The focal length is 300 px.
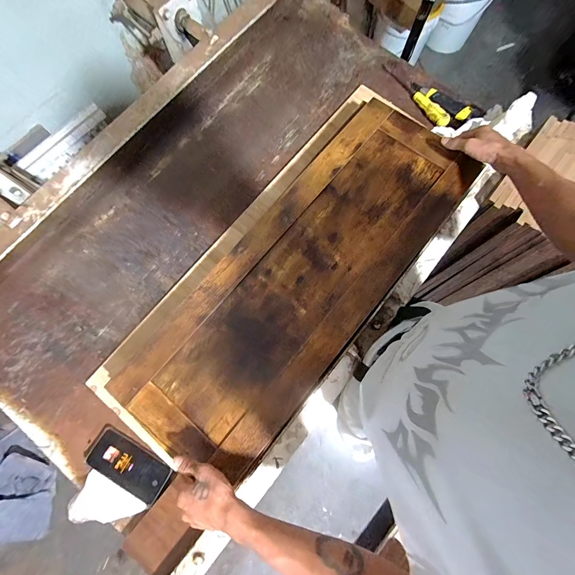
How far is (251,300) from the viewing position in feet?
1.97

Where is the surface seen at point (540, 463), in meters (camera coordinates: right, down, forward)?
(0.145, 0.100, 0.171)

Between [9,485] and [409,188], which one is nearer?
[409,188]

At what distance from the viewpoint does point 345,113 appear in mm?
781

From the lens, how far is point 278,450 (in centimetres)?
62.1

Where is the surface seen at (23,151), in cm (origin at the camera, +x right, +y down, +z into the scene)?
(-86.5, -44.6, 97.9)

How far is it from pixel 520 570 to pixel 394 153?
0.69 m

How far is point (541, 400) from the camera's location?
0.618 feet

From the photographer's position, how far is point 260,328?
0.58 meters

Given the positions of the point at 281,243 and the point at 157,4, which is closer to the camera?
the point at 281,243

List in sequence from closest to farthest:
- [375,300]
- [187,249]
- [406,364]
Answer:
[406,364] < [375,300] < [187,249]

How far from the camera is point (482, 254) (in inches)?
33.82

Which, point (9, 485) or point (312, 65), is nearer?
point (312, 65)

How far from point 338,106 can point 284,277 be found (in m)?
0.54

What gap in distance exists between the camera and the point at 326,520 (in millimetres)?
1339

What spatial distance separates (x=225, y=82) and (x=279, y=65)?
16.8 cm

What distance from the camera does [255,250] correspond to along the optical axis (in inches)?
24.62

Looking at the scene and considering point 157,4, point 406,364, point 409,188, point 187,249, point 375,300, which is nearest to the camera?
point 406,364

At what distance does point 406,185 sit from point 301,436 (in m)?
0.59

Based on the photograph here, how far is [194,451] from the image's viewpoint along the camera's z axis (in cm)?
53.4

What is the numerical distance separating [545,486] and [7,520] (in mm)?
1952

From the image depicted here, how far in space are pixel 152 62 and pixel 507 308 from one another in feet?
4.57

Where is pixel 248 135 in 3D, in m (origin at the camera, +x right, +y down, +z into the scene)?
(-0.101, -0.395, 0.779)
